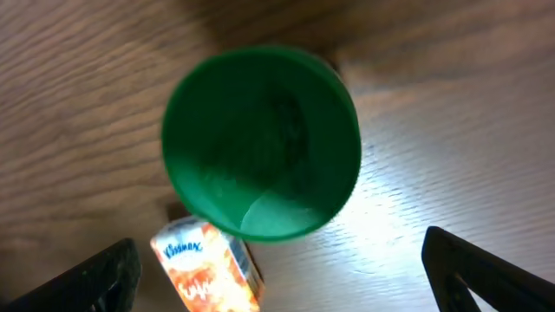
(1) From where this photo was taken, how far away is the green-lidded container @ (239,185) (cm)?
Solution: approximately 10.4 cm
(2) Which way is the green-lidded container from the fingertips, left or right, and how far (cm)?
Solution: 1.3 cm to the left
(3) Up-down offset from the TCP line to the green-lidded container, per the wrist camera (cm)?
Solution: 1.7 cm up
